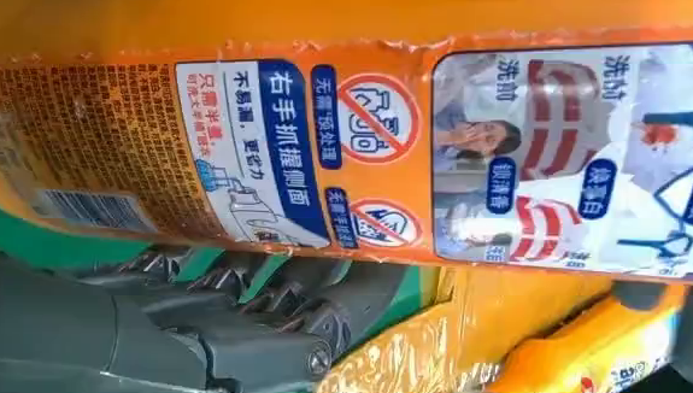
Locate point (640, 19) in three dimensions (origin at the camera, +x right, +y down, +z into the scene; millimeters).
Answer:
(45, -27, 85)

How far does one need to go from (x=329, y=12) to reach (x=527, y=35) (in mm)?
34

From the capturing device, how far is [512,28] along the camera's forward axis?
0.09m

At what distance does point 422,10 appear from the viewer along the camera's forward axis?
0.09 m

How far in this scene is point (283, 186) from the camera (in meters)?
0.11

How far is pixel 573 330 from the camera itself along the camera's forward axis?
588mm

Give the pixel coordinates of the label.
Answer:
(352, 107)

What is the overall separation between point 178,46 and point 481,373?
0.53m

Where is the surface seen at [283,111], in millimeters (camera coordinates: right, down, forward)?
(-13, -17, 102)

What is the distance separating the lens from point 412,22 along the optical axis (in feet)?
0.30

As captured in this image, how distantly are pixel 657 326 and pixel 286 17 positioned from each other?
62.6 centimetres

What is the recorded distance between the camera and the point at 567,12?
8.8 centimetres

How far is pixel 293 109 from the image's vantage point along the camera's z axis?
0.10m

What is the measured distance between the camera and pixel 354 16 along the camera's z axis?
9.5 centimetres
